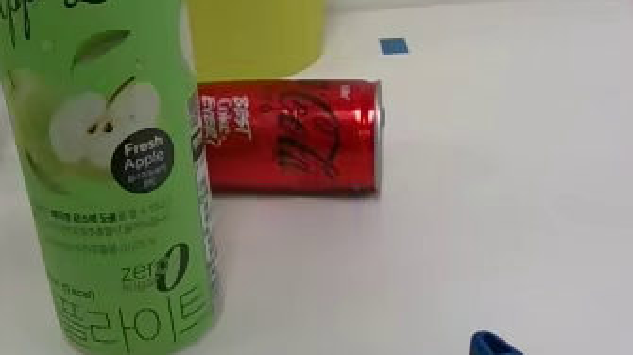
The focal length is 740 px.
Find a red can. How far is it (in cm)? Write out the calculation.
Position in the image: (269, 135)
Edges: (290, 80), (290, 191)
Size in the image = 191 - 80 = 111 px
Actual size ≈ 5.3 cm
Depth = focal length × actual size / size in the image = 740 × 5.3 / 111 = 35.3 cm
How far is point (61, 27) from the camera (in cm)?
21.0
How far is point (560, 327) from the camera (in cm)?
26.3
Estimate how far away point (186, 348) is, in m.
0.272
